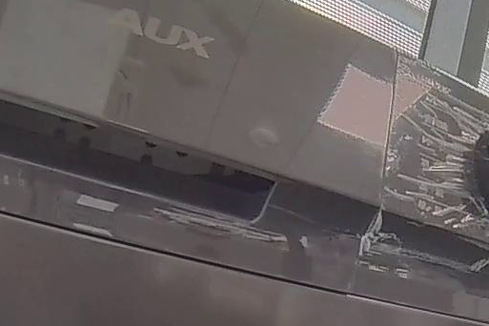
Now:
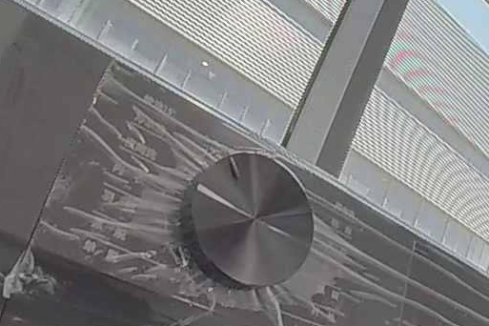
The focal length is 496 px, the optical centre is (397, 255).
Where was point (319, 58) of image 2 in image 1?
[420, 38]
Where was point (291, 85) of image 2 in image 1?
hidden
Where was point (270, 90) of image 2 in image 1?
hidden
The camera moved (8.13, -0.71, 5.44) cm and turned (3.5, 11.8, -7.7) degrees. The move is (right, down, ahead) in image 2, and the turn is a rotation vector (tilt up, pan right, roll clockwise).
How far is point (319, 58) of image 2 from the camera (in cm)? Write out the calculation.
Match in image 1: (420, 38)
Lens distortion: too large to triangulate
Depth: about 115.9 cm
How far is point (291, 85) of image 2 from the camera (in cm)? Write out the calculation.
Match in image 1: hidden, so can't triangulate
Depth: about 113.2 cm
